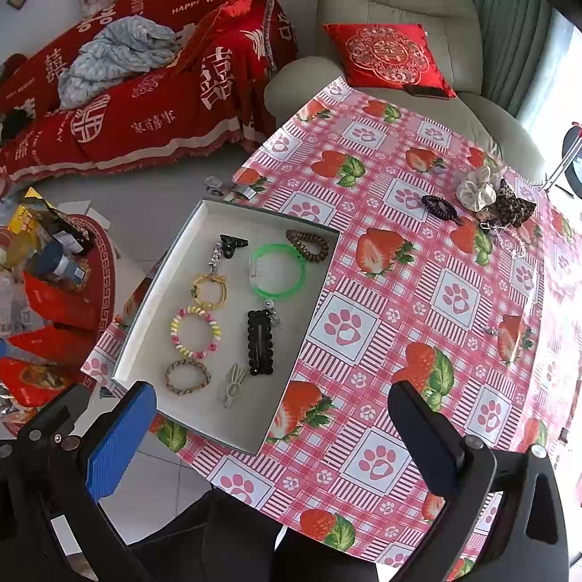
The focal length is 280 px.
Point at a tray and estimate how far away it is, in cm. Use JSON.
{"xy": [242, 427], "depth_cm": 30.5}
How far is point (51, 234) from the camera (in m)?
0.556
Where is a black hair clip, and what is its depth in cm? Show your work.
Pixel: (259, 320)
Edge pixels: (259, 310), (261, 374)
Apparent span = √((261 − 259)² + (374 − 310)²) = 64 px
True span ≈ 7.9 cm
Depth = focal length × true span / apparent span = 280 × 7.9 / 64 = 34.6 cm
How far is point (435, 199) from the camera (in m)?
0.373
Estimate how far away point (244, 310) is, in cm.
35.3
